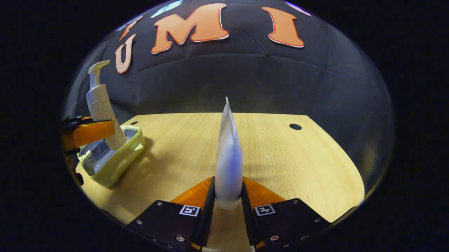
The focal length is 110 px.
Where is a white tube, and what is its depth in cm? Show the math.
Position in the image: (229, 158)
Edges: (217, 153), (241, 153)
Size in pixels = 241 - 217 = 24 px
Physical size ≈ 2.3 cm
Distance from the camera = focal length * physical size / size in pixels = 110 * 2.3 / 24 = 10.5 cm
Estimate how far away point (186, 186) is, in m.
0.193
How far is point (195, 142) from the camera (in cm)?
33.1
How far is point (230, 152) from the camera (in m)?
0.096
